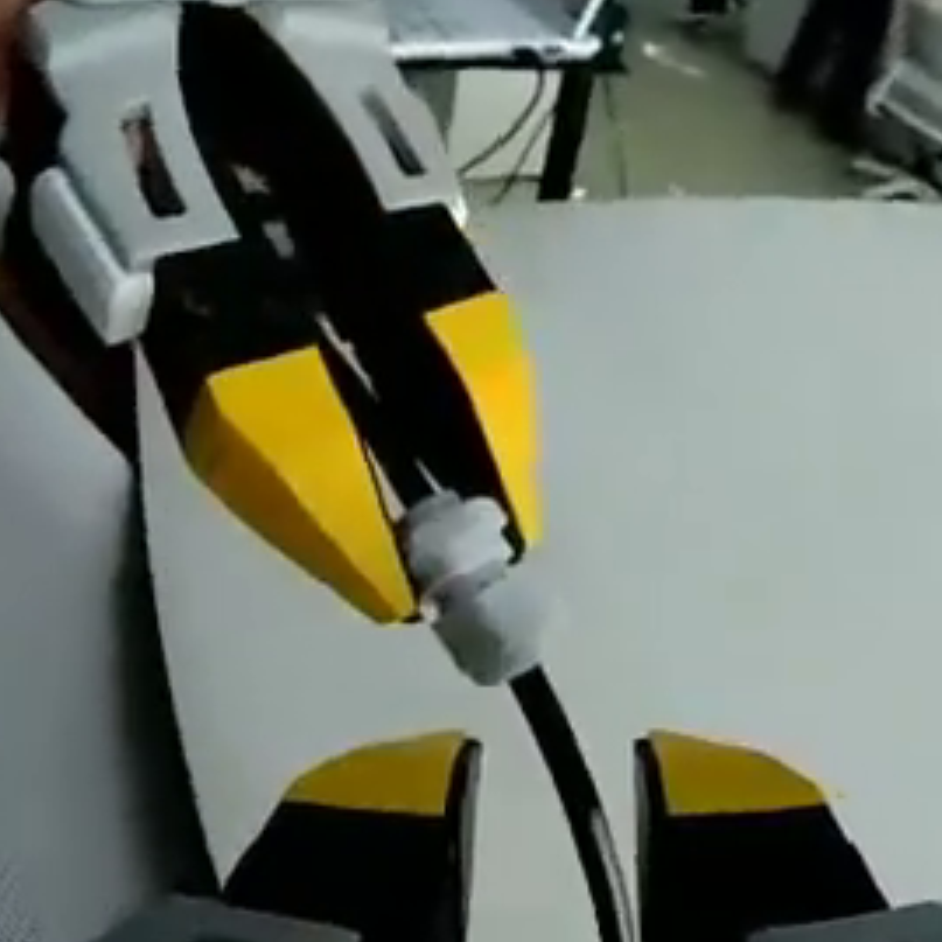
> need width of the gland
1.8 cm.
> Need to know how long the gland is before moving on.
3.3 cm.
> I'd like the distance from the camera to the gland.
11.7 cm.
